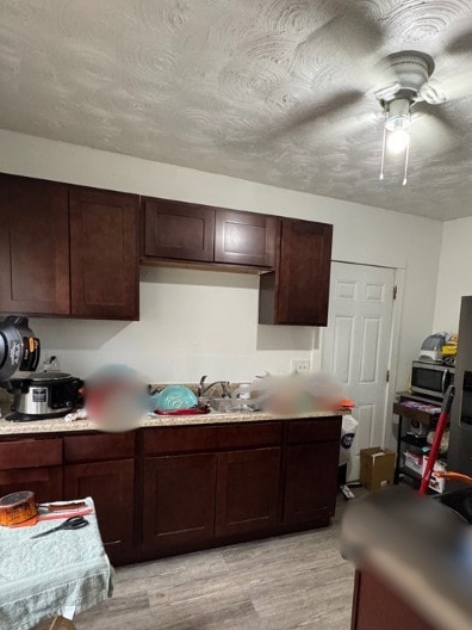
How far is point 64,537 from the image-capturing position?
1.21m

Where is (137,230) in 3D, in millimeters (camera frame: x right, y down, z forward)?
(-583, -482, 2312)

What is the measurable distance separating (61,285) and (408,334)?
2924 millimetres

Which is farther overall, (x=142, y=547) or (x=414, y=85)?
(x=142, y=547)

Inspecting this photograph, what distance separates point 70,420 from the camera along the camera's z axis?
1.95 metres

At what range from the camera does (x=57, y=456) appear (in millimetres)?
1885

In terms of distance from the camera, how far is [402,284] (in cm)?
334

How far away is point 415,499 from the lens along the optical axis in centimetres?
62

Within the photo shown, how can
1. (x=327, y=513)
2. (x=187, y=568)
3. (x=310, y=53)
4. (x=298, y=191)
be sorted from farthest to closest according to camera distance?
(x=298, y=191)
(x=327, y=513)
(x=187, y=568)
(x=310, y=53)

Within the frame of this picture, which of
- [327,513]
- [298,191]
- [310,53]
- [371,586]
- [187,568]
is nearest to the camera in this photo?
[371,586]

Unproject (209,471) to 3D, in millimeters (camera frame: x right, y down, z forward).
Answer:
(-161, 979, 2132)

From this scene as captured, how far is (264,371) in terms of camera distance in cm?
290

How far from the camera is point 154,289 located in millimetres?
2645

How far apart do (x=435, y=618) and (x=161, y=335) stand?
2.34 m

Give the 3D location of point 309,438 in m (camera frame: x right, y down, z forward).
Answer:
(0.50, 0.85, 2.33)

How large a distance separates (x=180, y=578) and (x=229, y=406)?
105 centimetres

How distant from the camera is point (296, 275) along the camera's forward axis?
2.64 meters

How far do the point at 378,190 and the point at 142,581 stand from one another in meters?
3.08

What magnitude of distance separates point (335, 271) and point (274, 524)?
2067 mm

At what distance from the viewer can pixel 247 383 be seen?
2797 mm

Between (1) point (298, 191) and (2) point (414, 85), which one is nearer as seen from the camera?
(2) point (414, 85)

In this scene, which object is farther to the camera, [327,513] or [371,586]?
[327,513]

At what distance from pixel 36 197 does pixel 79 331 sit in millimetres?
815
